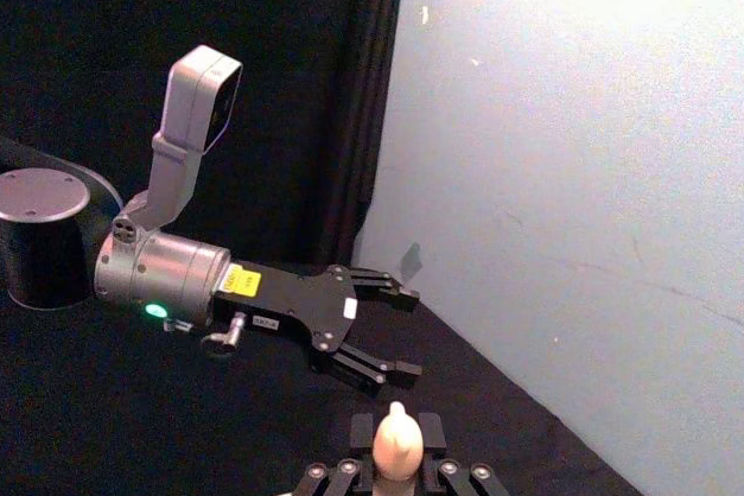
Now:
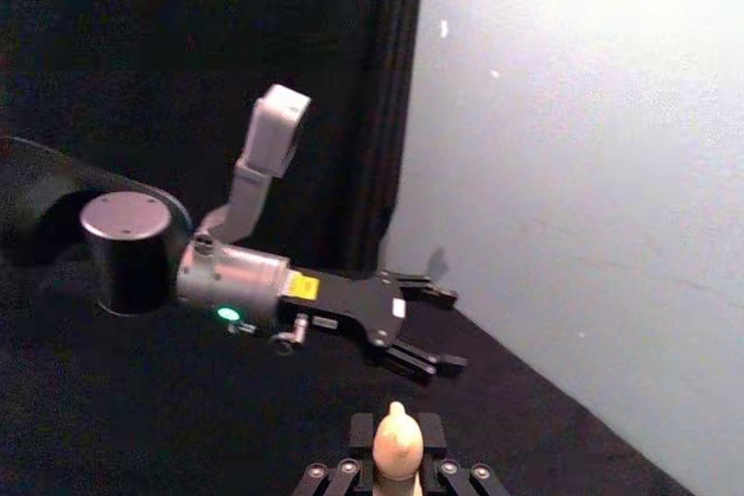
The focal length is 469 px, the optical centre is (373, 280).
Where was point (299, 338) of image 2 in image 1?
[233, 340]
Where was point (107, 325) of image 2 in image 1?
[39, 319]
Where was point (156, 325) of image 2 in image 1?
[96, 320]
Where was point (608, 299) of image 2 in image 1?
[585, 304]
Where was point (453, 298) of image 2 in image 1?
[415, 298]
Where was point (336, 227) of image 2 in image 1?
[309, 220]
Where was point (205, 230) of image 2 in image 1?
[126, 214]
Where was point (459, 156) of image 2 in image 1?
[437, 148]
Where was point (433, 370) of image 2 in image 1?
[383, 379]
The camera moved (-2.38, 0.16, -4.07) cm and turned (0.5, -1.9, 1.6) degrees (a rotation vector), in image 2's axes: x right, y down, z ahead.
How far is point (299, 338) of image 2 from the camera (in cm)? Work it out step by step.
Same point in image 1: (233, 340)
Lens distortion: small
Without the rotation = (233, 340) rotated by (-0.5, 1.9, -1.6) degrees = (251, 347)
Shift in x = 251 - 299 = -48 px
Pixels from centre = 251 - 373 = -122 px
Depth = (focal length × move right - pixels from centre × move ahead) / shift = (469 × (-2.38) - (-122) × (-4.07)) / (-48) = (-1116.22 - 496.54) / (-48) = -1612.76 / (-48) = 33.6 cm
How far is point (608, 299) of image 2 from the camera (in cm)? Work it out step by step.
Same point in image 1: (585, 304)
Lens distortion: small
Without the rotation = (585, 304) rotated by (-0.5, 1.9, -1.6) degrees = (605, 302)
Shift in x = 605 - 608 = -3 px, too small to triangulate
Depth ≈ 52.2 cm
